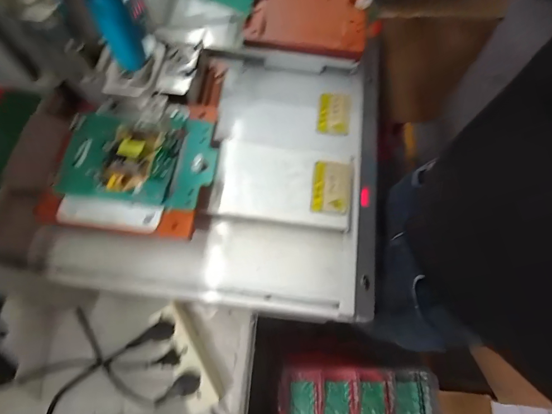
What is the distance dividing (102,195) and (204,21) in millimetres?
370

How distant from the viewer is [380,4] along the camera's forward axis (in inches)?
28.39

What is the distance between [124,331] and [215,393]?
19.4 cm

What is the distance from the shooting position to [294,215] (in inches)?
19.03

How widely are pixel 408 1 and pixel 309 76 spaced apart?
0.334 m

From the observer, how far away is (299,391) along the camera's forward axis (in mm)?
790

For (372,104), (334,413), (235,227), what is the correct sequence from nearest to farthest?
(235,227) < (372,104) < (334,413)

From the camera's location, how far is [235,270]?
46.8 centimetres

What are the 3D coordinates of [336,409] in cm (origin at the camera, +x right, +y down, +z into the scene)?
(14.3, 47.6, 78.7)

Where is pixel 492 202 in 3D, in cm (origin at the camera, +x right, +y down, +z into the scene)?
(24.8, -0.6, 38.5)

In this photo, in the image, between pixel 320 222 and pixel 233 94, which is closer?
pixel 320 222

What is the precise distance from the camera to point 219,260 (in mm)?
470

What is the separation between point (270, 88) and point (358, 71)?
0.159m

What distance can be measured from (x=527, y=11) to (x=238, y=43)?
2.149 feet

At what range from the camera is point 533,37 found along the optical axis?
0.768 m

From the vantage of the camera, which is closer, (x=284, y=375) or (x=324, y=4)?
(x=324, y=4)

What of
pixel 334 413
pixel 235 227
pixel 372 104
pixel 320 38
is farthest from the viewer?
pixel 334 413

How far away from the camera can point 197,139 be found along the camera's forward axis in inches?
18.38

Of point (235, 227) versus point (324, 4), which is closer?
point (235, 227)

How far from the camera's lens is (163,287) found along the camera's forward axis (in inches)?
18.12

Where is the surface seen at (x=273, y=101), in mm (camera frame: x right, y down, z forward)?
(-4, -185, 587)

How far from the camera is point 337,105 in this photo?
57.5 cm

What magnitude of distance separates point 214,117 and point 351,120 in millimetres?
229
